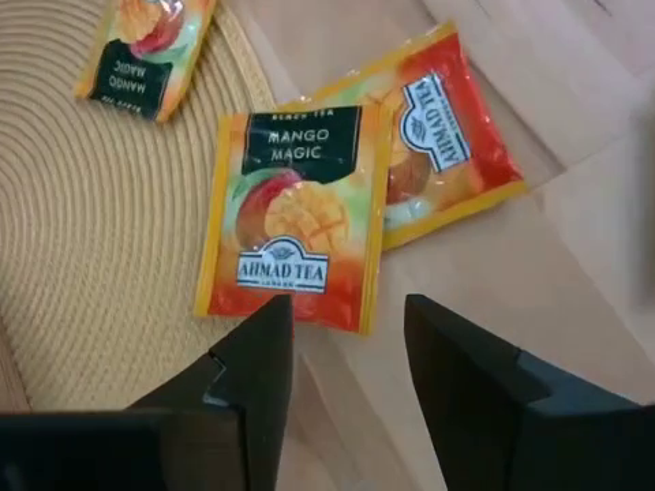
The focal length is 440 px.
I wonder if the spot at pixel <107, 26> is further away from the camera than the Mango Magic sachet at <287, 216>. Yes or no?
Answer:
Yes
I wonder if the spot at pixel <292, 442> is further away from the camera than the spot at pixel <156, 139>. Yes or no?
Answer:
No
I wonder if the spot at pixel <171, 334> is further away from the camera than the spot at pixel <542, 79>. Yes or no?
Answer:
Yes
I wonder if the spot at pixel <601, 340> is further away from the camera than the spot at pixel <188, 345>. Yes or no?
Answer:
No
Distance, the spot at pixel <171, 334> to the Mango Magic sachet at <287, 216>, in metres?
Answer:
0.064m
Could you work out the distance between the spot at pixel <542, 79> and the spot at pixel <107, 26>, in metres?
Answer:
0.183m
